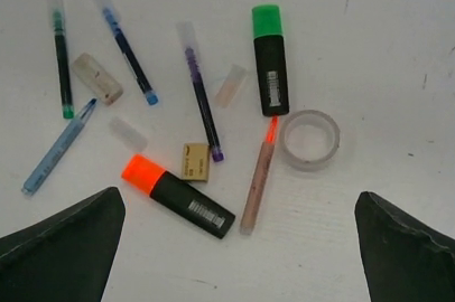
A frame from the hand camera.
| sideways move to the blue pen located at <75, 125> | 162 millimeters left. |
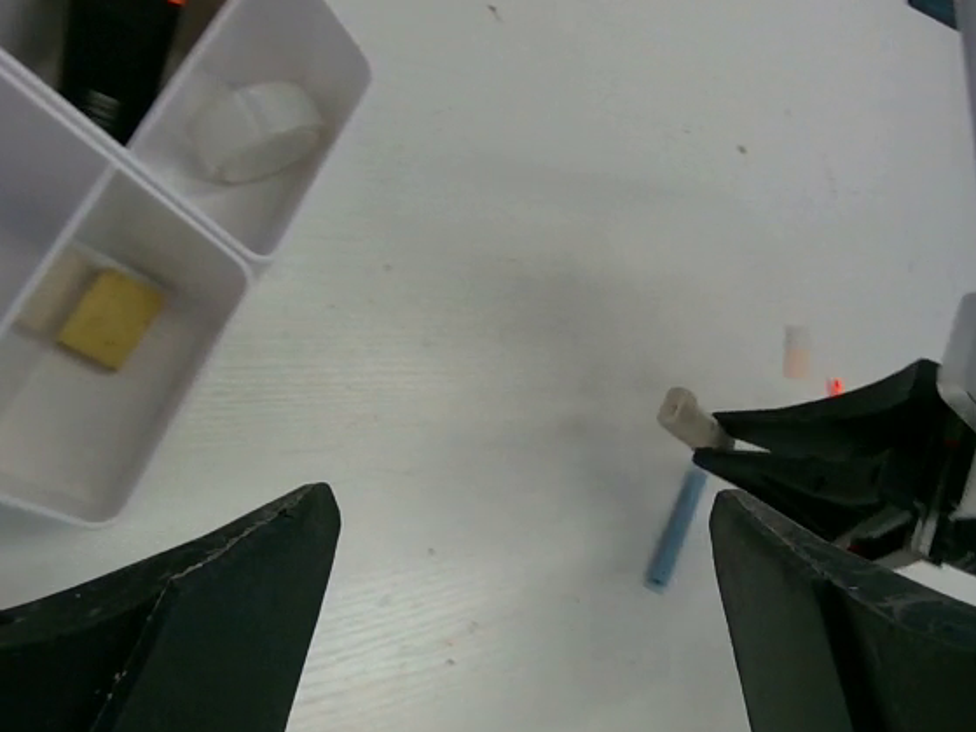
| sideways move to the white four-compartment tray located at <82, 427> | 168 millimeters left. |
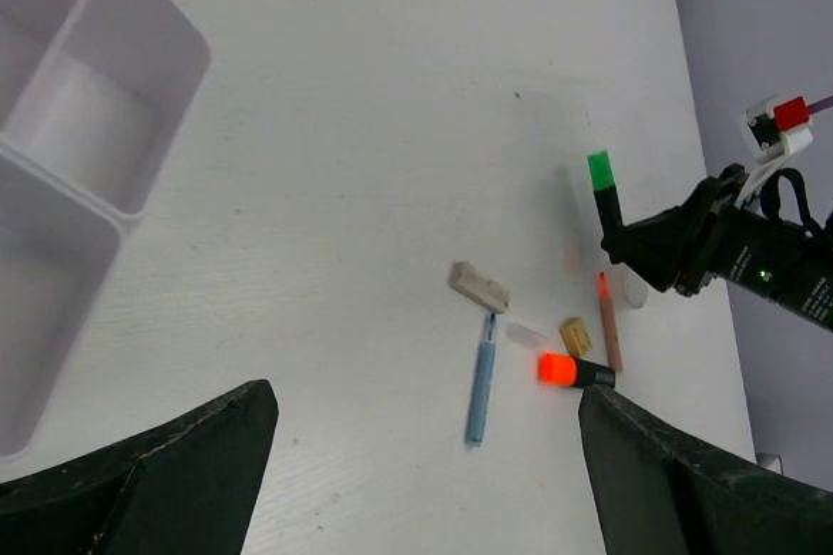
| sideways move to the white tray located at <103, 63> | 160 millimeters left. |
